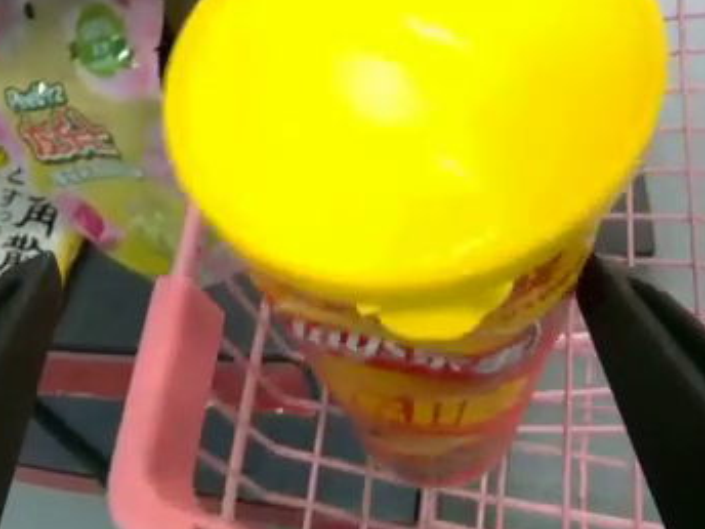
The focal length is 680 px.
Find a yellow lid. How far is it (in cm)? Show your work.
Pixel: (419, 70)
Edge pixels: (169, 134), (650, 134)
Size in pixels = 650 - 169 = 481 px
Real size: about 6.7 cm
Distance = focal length * real size / size in pixels = 680 * 6.7 / 481 = 9.5 cm
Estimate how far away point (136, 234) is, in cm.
44.6
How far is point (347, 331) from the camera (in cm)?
12.3
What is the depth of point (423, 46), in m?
0.10
